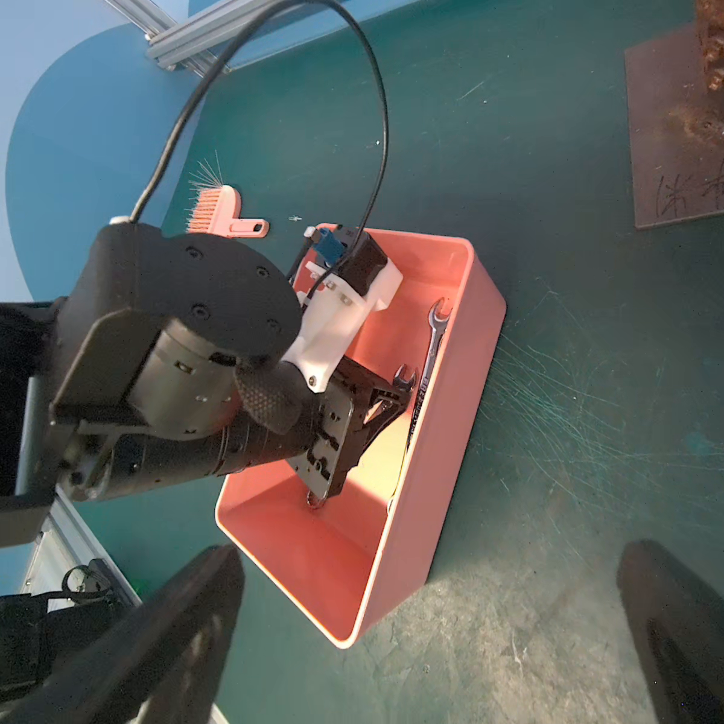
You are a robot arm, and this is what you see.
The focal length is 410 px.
I need the approach-axis distance from the fingertips to the salmon-pink storage box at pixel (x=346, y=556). Report lengths in m.
Answer:
0.153
is the salmon-pink storage box more right than the gripper fingers
Yes or no?
Answer:
no
